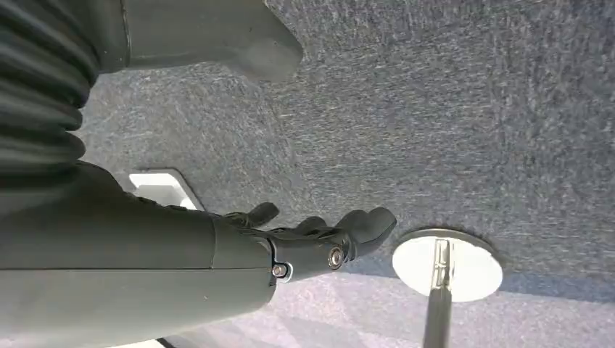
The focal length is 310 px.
closest to lens, point 232,196 or point 465,218: point 465,218
farther item, point 387,77 vs point 578,280: point 578,280
camera depth of point 424,257: 36.3in
